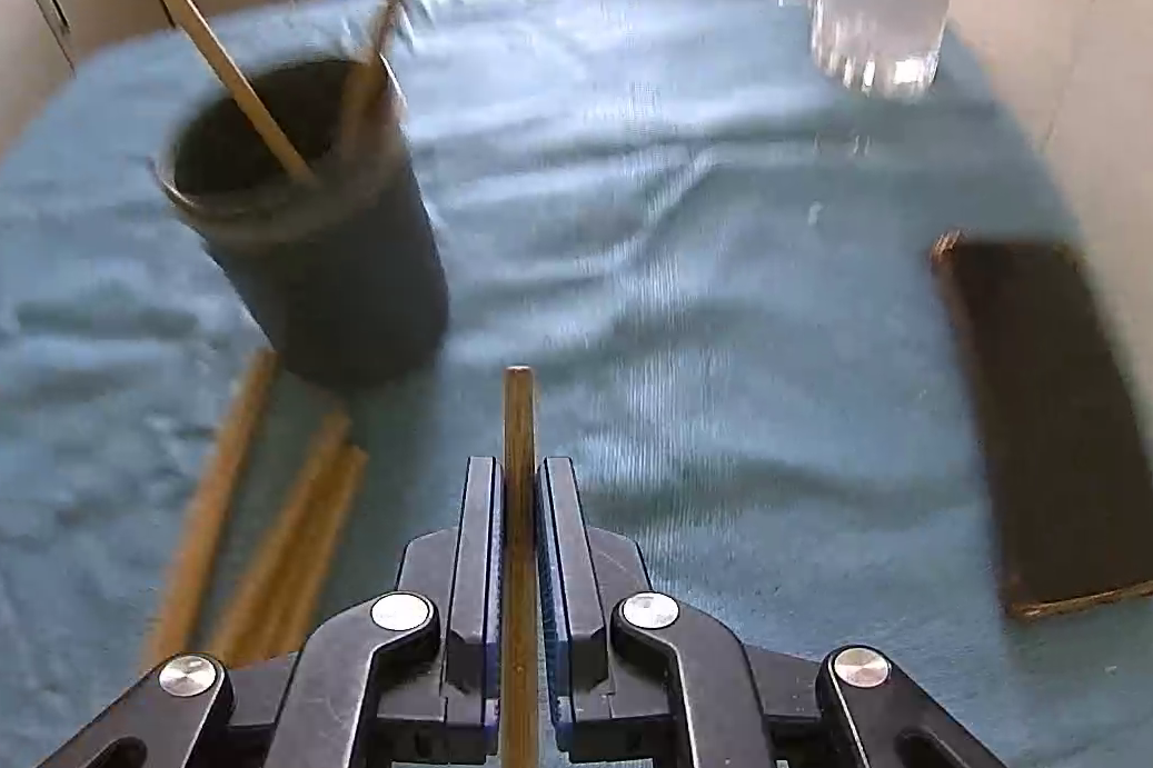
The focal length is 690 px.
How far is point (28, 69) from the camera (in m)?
1.04
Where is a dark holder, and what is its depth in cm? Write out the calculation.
Pixel: (337, 270)
Edge pixels: (210, 255), (422, 200)
Size in the image = √((422 − 210)² + (255 − 200)²) = 219 px
Real size ≈ 7.3 cm
Distance = focal length × real size ÷ size in the image = 690 × 7.3 ÷ 219 = 23.0 cm
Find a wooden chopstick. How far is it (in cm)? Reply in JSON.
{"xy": [188, 571], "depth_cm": 21.5}
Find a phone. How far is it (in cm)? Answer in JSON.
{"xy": [1072, 486], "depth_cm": 17.6}
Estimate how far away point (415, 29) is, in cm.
44.0
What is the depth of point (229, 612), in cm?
20.8
